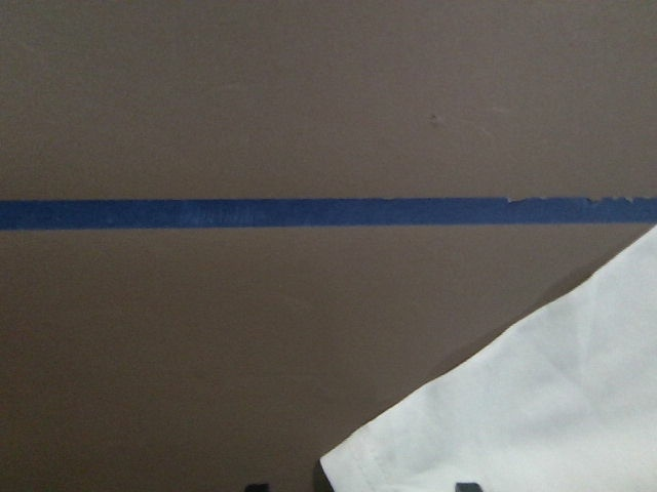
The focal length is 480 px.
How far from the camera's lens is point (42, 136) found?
15.6cm

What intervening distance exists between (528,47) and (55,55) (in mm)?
162

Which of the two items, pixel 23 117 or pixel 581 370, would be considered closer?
pixel 23 117

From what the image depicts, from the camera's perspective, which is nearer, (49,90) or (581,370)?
(49,90)

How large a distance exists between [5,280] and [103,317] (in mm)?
33

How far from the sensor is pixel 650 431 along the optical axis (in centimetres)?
17.6

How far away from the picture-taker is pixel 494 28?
17.0 cm

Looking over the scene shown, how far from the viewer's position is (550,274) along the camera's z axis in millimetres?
176

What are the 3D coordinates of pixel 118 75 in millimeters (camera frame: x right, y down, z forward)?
(-69, -57, 157)

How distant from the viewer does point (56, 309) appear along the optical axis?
159 millimetres

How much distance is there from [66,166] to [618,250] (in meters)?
0.198

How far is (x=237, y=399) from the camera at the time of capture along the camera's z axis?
167 millimetres

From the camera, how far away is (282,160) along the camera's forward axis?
0.164 meters

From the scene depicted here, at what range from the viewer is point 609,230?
178 mm

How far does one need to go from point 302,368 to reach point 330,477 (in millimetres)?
38

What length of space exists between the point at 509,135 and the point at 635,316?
0.273 feet

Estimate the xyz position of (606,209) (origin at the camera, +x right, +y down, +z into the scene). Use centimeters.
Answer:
(10.3, -1.5, 17.7)

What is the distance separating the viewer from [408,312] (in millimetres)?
171

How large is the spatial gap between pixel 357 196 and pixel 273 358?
64mm

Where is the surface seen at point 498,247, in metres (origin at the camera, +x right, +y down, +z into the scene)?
(0.061, 0.000, 0.173)
